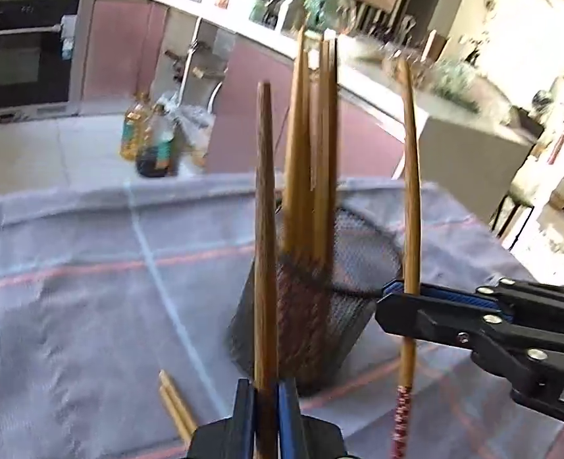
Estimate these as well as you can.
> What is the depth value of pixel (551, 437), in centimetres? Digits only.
26.2
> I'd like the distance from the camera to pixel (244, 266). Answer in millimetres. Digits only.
330
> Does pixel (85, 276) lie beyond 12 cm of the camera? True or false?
true
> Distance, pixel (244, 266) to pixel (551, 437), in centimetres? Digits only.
31.4
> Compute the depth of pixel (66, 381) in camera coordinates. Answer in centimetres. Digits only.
19.6
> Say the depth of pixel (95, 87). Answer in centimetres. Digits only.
209.3
